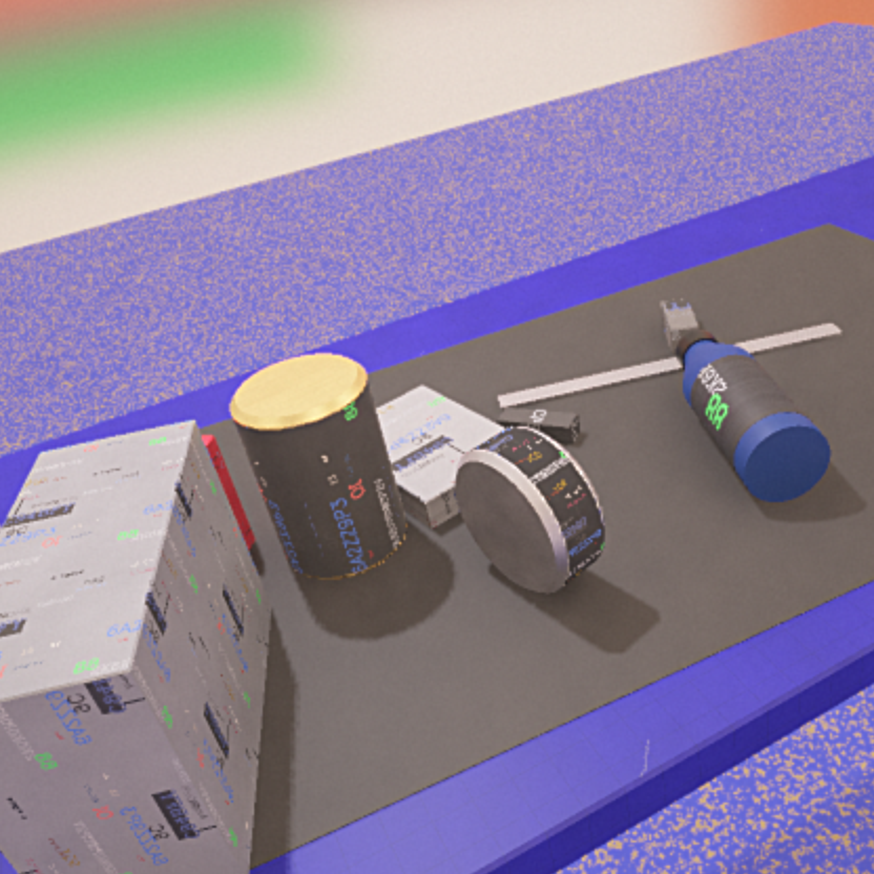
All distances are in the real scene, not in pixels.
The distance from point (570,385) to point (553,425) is 0.07 m.
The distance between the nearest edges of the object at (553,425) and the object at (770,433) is 0.07 m.
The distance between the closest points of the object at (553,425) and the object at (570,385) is 0.02 m.
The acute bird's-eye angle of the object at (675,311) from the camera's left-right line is 86°.
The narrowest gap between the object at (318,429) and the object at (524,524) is 0.04 m.
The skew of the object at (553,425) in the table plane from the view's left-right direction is 27°.
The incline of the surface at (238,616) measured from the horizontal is 90°.
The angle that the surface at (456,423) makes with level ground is 0°.
